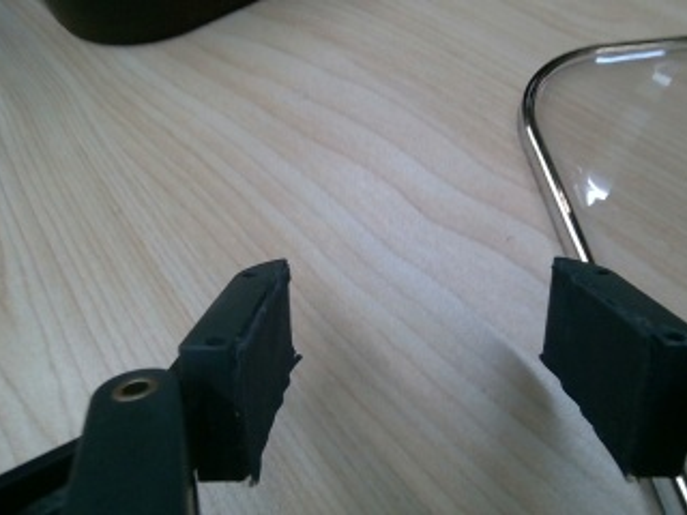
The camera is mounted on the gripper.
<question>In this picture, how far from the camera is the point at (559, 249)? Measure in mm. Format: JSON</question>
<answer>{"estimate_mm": 126}</answer>
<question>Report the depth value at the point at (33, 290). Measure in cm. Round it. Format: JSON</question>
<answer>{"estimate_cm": 14}</answer>
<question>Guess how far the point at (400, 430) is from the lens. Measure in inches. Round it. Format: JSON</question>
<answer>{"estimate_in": 4}</answer>
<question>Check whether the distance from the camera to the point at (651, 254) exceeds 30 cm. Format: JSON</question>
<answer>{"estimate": false}</answer>
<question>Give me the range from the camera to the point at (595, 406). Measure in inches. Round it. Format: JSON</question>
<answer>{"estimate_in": 3}</answer>
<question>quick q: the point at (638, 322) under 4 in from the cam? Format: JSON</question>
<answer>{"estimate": true}</answer>
